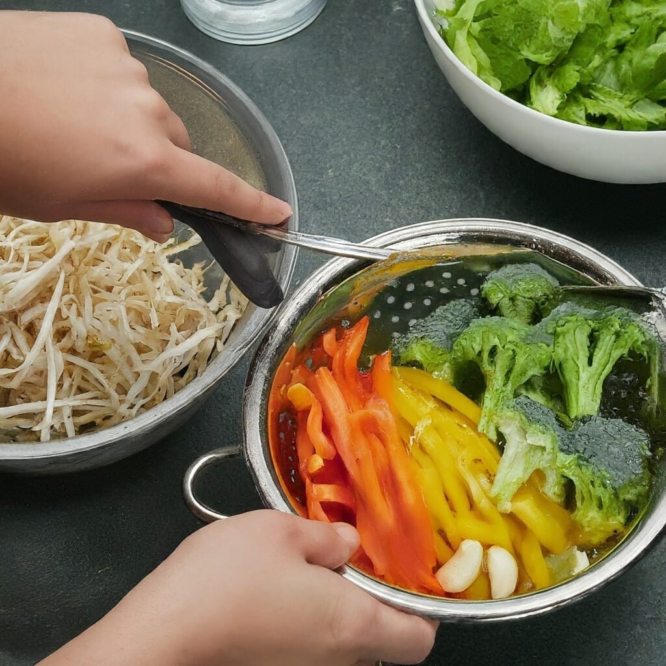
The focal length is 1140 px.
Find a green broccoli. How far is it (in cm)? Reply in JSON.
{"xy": [576, 464], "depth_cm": 55.8}
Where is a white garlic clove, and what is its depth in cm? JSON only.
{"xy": [462, 567], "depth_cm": 54.5}
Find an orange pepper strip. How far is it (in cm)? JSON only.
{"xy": [405, 478], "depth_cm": 56.6}
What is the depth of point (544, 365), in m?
0.585
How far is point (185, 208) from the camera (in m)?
0.534
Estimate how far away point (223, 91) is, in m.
0.647
